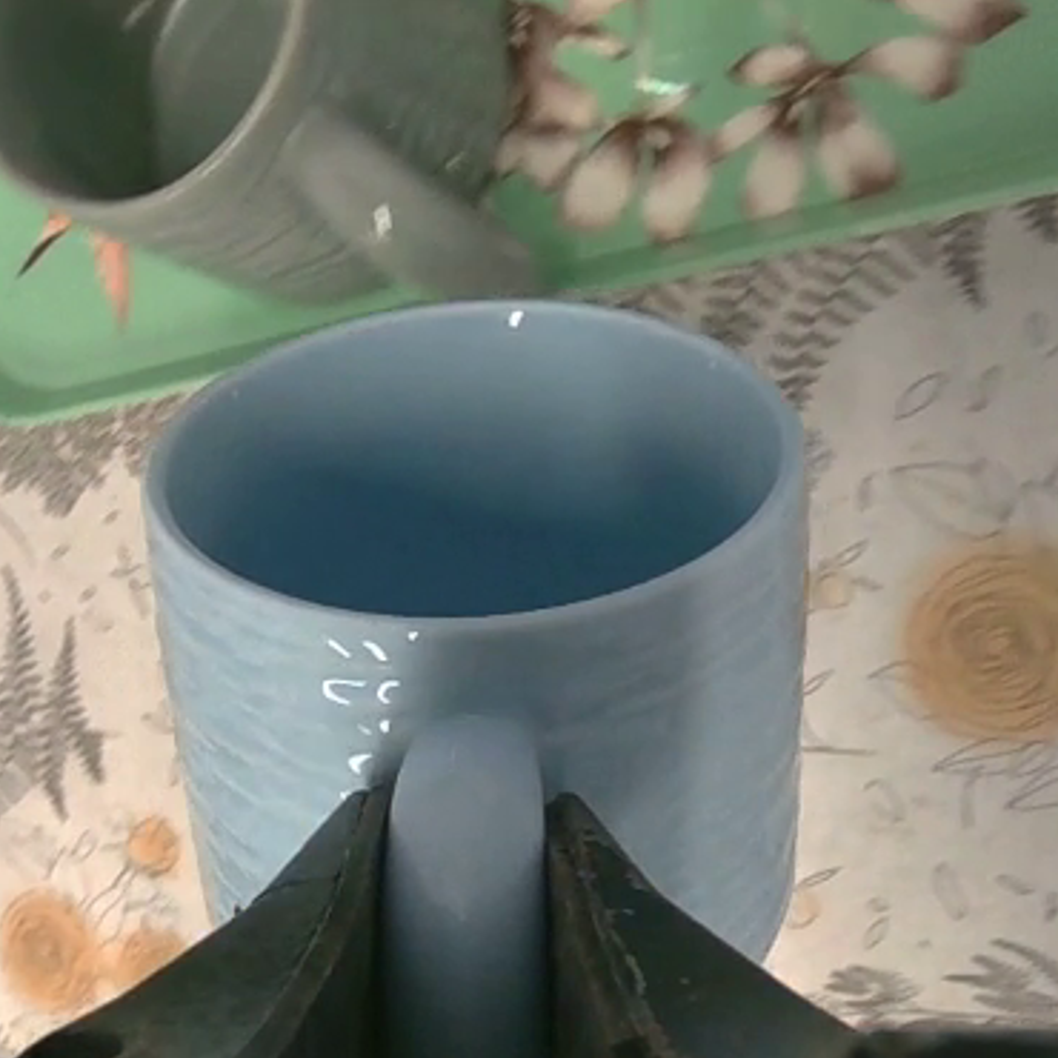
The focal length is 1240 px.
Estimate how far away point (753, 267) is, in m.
0.280
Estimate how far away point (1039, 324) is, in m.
0.259
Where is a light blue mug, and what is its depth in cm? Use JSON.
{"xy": [481, 496], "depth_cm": 21.0}
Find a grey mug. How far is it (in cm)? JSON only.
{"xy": [278, 190], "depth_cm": 24.2}
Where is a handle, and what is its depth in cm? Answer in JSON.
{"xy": [464, 839], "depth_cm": 11.9}
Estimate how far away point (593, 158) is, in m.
0.286
